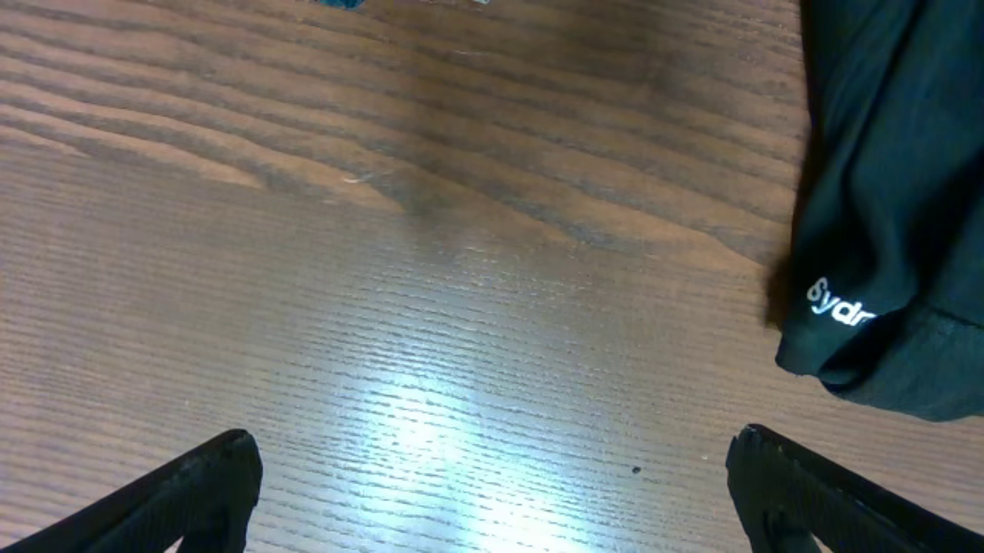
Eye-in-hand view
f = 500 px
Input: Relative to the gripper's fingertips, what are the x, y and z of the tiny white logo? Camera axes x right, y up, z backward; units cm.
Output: (12.8, 2.1, -8.4)
